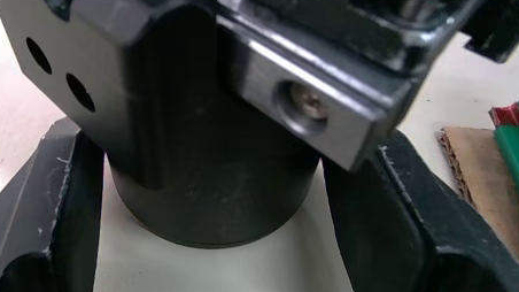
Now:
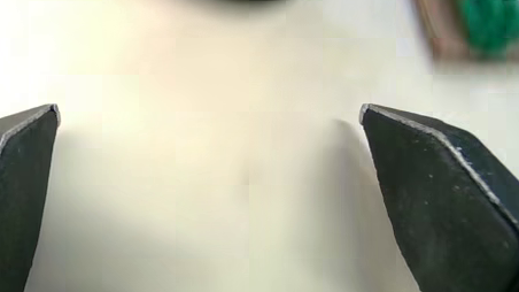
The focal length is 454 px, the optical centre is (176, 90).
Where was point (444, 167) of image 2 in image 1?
on the gripper
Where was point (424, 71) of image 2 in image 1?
out of view
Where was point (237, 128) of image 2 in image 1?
out of view
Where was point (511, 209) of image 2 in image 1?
on the gripper
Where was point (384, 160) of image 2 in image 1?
on the gripper
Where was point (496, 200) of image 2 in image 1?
on the gripper
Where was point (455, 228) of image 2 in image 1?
on the gripper
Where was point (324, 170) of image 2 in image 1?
out of view
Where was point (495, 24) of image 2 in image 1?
out of view
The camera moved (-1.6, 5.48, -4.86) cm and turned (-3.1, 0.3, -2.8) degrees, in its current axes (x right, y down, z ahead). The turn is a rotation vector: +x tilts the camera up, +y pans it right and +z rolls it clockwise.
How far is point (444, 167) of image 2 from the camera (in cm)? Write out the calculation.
In image 1: it moves with the camera, so can't triangulate
Depth ≈ 7.0 cm
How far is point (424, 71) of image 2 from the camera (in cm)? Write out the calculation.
In image 1: out of view, so can't triangulate
Depth ≈ 12.1 cm
